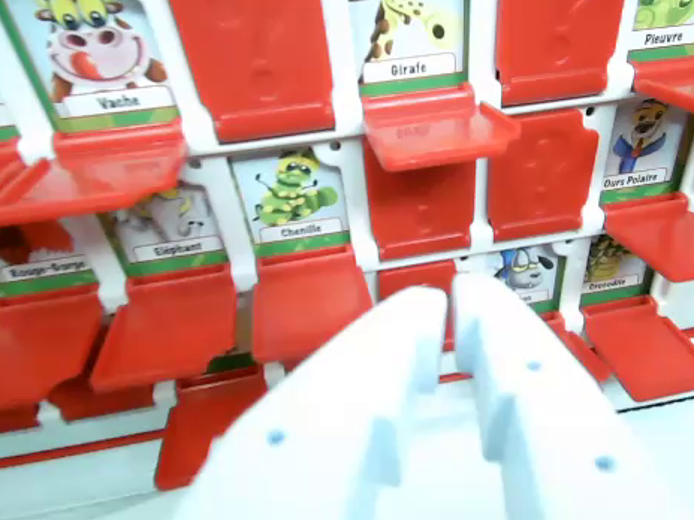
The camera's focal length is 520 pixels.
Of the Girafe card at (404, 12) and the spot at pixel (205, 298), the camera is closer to the Girafe card at (404, 12).
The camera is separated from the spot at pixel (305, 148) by 12.4 cm.
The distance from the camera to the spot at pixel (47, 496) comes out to 17.6 cm.
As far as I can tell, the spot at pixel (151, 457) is 17.4 cm from the camera.
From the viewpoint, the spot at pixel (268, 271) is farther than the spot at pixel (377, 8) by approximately 3.1 cm.
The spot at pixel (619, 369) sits 14.6 cm from the camera.
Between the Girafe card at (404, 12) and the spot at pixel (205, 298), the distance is 8.0 cm.
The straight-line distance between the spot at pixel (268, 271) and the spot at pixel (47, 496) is 11.0 cm.
